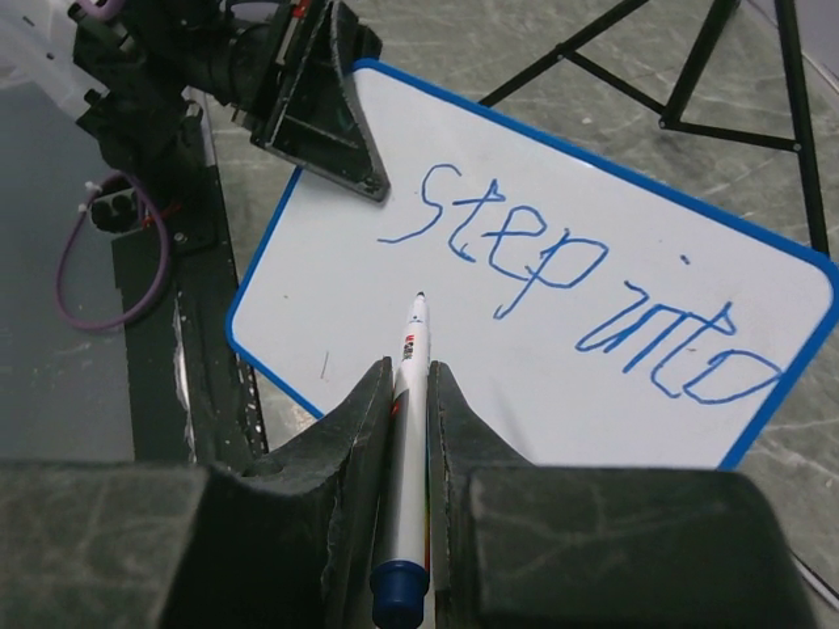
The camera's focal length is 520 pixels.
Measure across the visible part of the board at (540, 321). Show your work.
Actual size ~ 29.5 cm
Edges: (278, 209), (767, 419)
Apparent size = sqrt((767 - 278)**2 + (419 - 209)**2) = 532 px
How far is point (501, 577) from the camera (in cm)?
3.4
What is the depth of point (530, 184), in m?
0.270
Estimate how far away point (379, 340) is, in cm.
30.0
